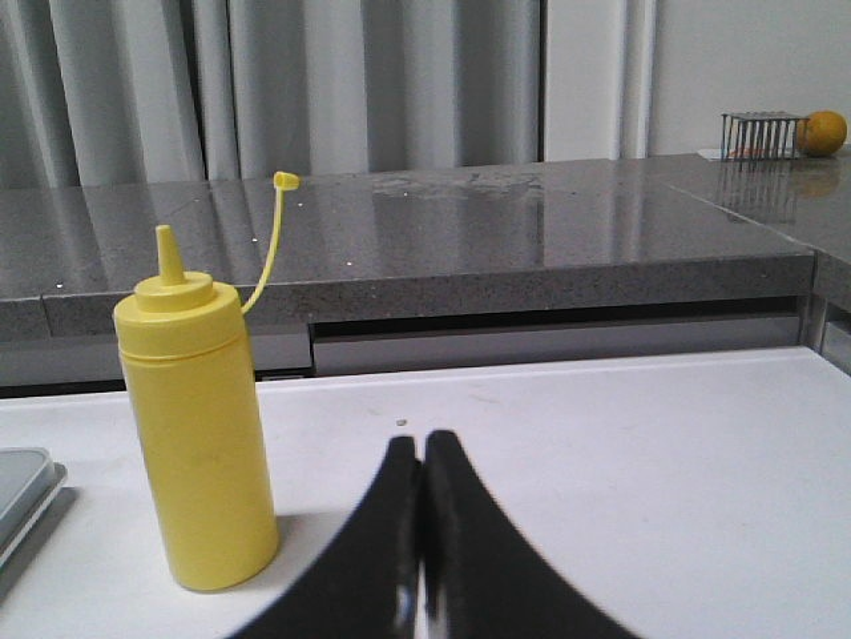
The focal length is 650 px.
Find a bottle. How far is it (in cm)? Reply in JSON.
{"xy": [188, 366], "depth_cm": 31.9}
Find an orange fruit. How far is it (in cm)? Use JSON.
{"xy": [822, 133], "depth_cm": 101.1}
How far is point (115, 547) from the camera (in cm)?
40.6
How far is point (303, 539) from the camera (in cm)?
40.3
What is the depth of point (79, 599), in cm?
36.7
